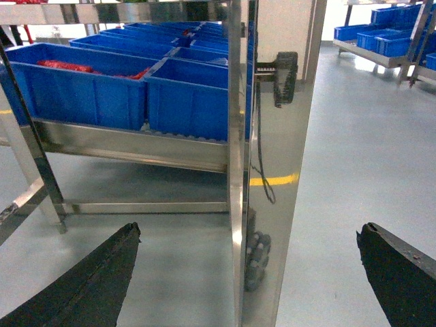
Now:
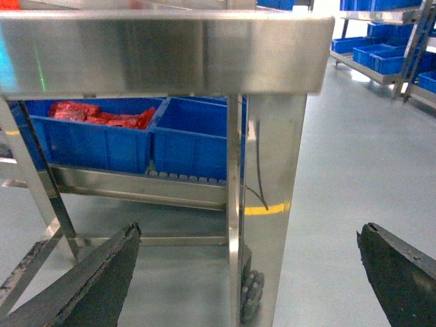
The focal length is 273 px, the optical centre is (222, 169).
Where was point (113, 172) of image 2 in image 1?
[103, 127]
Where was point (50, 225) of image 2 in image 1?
[33, 184]
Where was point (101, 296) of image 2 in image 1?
on the gripper
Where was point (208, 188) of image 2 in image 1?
[207, 146]
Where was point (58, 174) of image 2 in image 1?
[43, 129]
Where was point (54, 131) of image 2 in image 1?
[38, 80]
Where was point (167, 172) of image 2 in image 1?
[163, 132]
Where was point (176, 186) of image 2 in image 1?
[173, 144]
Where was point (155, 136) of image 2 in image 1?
[149, 87]
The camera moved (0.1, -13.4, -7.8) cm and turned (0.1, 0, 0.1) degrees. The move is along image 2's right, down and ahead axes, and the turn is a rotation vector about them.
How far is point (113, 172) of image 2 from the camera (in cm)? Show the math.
Same point in image 1: (103, 127)
Lens distortion: small
Without the rotation = (103, 127) rotated by (-0.1, 0, -0.1) degrees = (103, 128)
Disparity in y = 128 − 172 = -44 px
Pixels from centre = 128 − 169 = -41 px
Depth = (focal length × move down − pixels from centre × move ahead) / disparity = (273 × (-13.4) − (-41) × (-7.8)) / (-44) = (-3658.2 − 319.8) / (-44) = -3978 / (-44) = 90.4 cm
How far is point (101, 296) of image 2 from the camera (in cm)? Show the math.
Same point in image 1: it moves with the camera, so can't triangulate
Depth ≈ 7.9 cm
